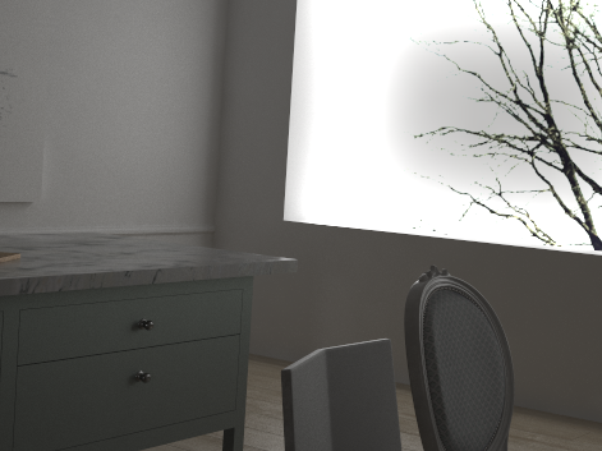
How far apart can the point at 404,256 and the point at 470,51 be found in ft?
3.52

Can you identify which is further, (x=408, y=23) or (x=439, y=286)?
(x=408, y=23)

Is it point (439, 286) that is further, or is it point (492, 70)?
point (492, 70)

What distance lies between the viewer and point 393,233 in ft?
17.3

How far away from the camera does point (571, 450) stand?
13.6 feet

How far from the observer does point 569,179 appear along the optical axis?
16.9ft

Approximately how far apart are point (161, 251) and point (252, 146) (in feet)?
8.17

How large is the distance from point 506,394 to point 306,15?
3.65m

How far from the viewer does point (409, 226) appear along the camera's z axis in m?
5.68

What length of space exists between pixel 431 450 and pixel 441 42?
3.75 metres

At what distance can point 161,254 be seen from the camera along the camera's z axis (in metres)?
3.23

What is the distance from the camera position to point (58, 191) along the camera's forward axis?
511cm

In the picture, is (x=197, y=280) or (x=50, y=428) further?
(x=197, y=280)

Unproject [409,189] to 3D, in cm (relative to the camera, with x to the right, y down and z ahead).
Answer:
(55, -18, 568)

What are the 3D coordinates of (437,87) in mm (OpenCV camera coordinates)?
(678, -684, 5573)

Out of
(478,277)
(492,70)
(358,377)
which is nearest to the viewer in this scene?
(358,377)

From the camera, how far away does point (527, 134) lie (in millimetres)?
5274

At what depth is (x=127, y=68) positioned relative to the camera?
5.37m

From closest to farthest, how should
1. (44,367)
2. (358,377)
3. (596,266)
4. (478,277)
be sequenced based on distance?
(358,377)
(44,367)
(596,266)
(478,277)

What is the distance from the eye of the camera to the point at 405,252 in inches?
205

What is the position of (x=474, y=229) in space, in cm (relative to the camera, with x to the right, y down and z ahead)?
(84, 2, 546)

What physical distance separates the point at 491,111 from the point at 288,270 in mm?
2403

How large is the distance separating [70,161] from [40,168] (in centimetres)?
21
